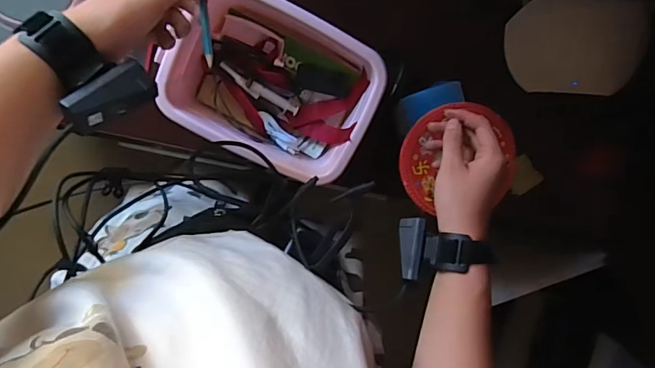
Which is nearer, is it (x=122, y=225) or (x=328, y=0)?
(x=122, y=225)

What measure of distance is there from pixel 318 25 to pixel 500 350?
1204 millimetres

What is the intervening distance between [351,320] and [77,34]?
304 millimetres

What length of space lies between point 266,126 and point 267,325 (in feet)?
1.198

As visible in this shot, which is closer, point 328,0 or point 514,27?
point 514,27

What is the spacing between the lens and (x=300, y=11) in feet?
1.745

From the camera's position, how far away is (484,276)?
418 mm

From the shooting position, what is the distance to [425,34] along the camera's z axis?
0.724 meters

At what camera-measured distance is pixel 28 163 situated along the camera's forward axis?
34.6 centimetres

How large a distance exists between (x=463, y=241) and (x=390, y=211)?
34.7 centimetres

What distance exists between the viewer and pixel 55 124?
35.4 cm

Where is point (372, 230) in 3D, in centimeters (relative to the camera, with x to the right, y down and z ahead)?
(7.8, 7.9, 78.2)

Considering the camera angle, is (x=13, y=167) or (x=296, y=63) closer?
(x=13, y=167)

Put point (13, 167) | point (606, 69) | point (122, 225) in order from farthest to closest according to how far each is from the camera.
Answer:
1. point (606, 69)
2. point (122, 225)
3. point (13, 167)

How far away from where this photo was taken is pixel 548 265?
0.845m

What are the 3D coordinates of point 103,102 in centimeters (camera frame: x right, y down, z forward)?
(-17.4, -6.3, 35.9)

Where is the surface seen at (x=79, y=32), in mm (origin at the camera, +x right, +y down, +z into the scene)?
(-187, -114, 350)

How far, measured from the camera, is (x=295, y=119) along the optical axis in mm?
640

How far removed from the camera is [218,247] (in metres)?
0.407

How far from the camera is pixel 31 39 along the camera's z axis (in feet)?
1.096

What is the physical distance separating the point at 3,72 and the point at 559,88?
679 millimetres

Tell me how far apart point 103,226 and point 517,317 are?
1.173 metres

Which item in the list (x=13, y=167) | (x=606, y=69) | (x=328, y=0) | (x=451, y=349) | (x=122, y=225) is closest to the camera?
(x=13, y=167)
